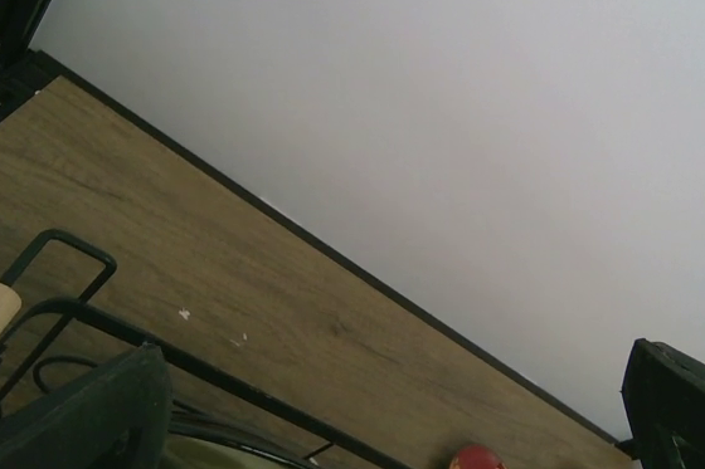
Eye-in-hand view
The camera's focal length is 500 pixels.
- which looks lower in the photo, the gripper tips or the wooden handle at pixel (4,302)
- The gripper tips
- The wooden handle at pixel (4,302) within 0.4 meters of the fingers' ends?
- Yes
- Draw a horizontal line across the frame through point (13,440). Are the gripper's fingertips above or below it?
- Above
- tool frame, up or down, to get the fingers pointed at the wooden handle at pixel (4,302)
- Down
